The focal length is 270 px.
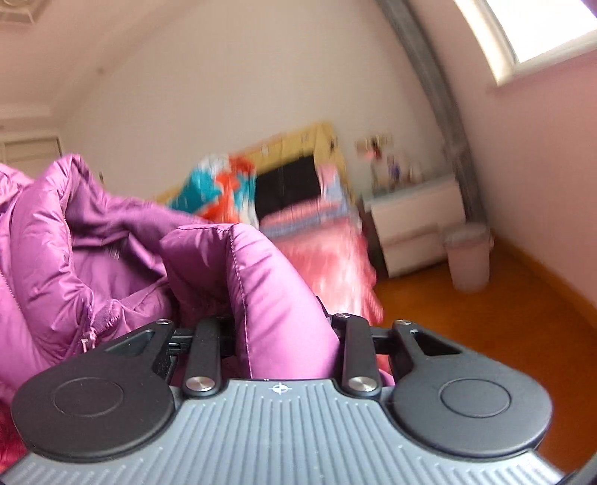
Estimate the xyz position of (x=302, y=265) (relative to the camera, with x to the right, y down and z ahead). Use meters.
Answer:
(0.060, 0.101, 0.883)

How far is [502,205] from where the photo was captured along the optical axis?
3.487ft

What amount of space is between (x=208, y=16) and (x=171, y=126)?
92.5 centimetres

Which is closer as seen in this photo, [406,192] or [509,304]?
[509,304]

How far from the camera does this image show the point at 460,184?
4.137 ft

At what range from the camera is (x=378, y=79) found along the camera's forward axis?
4.791 ft

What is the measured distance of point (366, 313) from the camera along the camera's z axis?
786 mm

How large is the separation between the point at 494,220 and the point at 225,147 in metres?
1.75

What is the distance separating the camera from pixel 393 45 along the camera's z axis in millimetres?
1364

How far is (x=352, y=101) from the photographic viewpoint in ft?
5.07

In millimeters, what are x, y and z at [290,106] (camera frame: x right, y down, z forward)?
(42, -813, 1647)

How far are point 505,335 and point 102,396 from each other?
1068 mm

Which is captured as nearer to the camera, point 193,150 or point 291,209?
point 291,209

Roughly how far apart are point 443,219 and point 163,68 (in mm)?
2200

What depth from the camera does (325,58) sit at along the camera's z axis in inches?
59.19

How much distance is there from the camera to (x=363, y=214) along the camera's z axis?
1422mm

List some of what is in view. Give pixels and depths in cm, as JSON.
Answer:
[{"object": "pink bed", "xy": [328, 261], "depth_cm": 84.9}]

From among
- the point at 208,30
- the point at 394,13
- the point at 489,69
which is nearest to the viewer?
the point at 489,69
